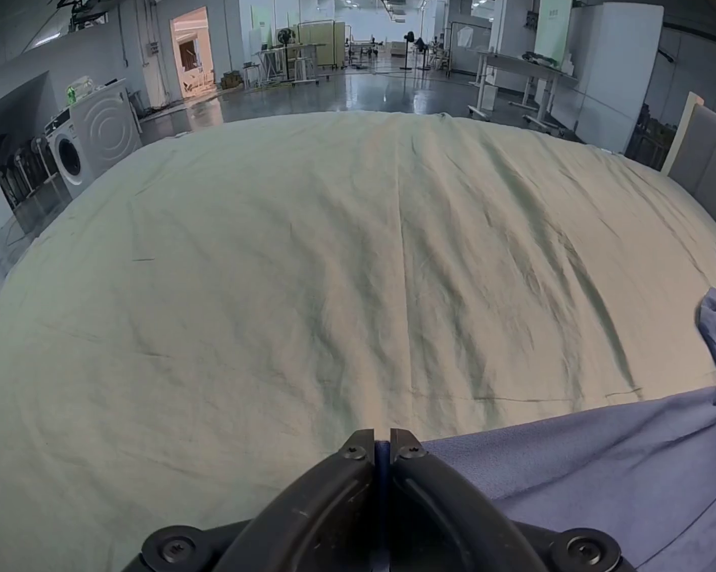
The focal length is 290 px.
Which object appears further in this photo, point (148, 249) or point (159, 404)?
point (148, 249)

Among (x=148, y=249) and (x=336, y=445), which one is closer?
(x=336, y=445)

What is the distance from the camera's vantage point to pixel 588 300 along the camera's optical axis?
229mm

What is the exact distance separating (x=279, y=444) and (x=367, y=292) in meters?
0.14

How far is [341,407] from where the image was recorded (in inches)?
6.99

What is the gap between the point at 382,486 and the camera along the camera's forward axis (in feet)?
0.27

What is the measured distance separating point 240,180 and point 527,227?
0.42m

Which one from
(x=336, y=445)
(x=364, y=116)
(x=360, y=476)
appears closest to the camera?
(x=360, y=476)

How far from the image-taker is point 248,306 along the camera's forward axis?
9.38 inches

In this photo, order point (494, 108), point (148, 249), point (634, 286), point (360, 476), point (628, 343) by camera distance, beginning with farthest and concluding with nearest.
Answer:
point (494, 108) → point (148, 249) → point (634, 286) → point (628, 343) → point (360, 476)

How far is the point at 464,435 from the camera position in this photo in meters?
0.15

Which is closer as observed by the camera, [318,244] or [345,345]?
[345,345]

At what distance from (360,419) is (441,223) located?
9.05 inches

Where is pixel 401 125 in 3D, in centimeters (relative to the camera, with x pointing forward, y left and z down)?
(59.5, -9.4, -37.0)

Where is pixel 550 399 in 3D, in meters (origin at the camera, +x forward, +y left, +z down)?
(0.169, -0.140, 0.082)

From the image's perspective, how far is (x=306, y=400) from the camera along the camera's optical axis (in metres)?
0.18

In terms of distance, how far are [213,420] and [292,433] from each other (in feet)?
0.19

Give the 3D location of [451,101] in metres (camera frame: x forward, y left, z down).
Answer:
(3.125, -1.156, -2.416)

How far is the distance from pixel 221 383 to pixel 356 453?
0.484ft

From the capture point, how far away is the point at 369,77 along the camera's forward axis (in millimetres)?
4406

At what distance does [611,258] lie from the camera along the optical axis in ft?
0.90

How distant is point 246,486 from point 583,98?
3935 mm

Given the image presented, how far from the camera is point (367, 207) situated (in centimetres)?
33.8
